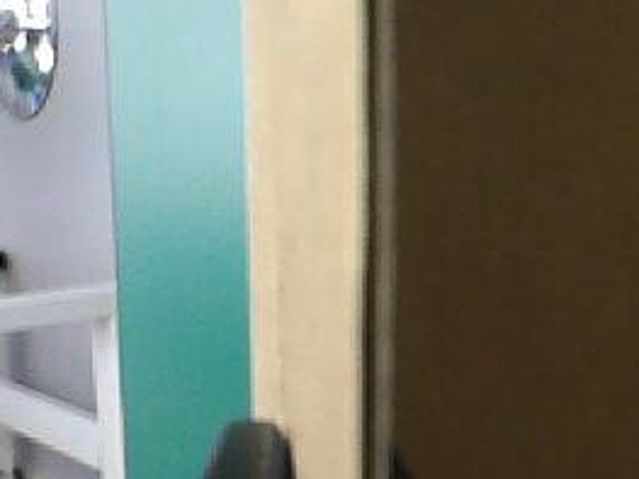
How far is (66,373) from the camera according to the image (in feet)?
9.58

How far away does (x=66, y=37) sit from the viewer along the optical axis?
8.962ft

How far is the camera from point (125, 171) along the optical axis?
528 mm

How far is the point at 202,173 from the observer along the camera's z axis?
475 mm

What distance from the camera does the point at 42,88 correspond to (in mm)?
2861

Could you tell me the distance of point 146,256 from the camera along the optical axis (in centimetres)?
52.0

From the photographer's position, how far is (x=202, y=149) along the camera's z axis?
0.47m

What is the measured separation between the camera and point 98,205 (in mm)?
2720

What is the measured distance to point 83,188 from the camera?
9.087 feet
